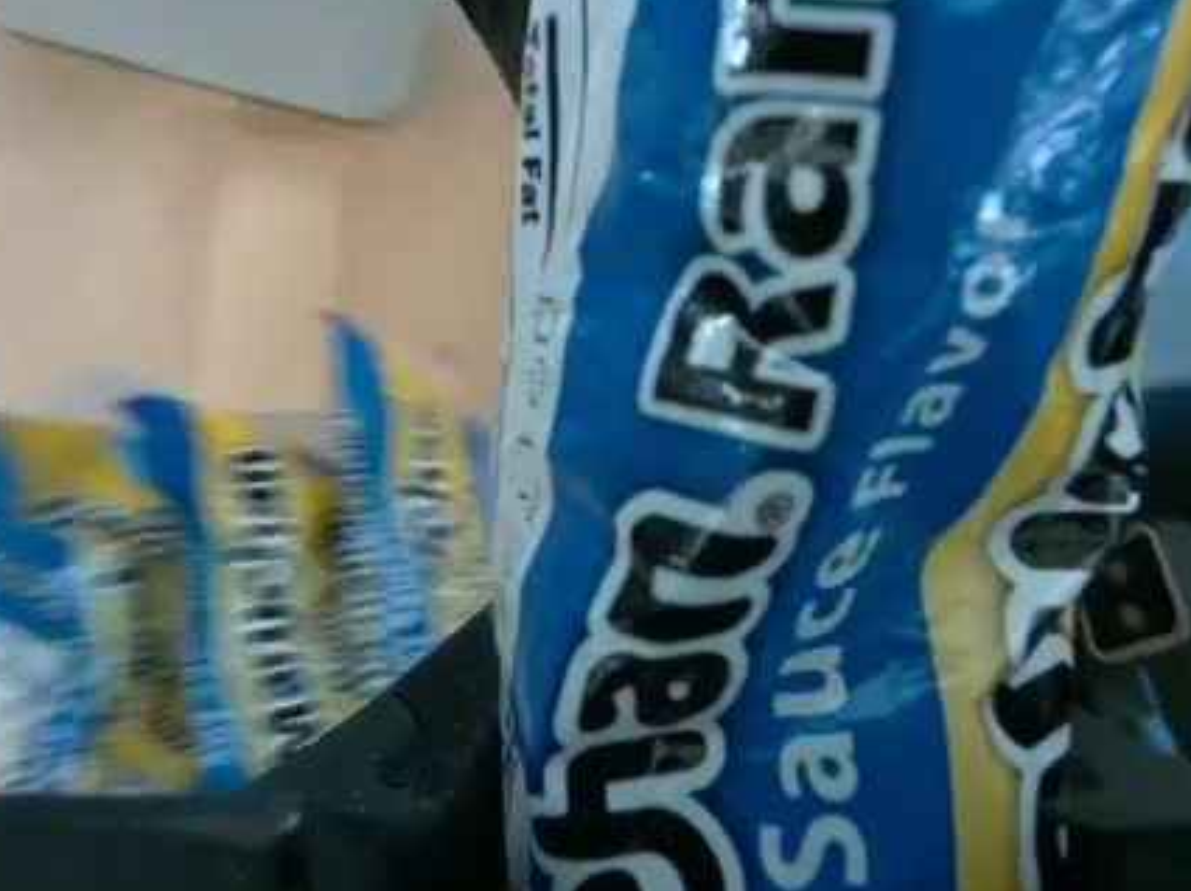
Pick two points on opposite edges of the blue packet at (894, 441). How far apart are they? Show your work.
Physical span: about 4.4 cm
Opposite edges: (502, 412), (1142, 460)
Span in the image = sqrt((1142 - 502)^2 + (460 - 412)^2) = 642 px
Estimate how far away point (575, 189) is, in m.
0.06
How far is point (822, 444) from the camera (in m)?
0.06
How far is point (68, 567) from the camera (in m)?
0.20
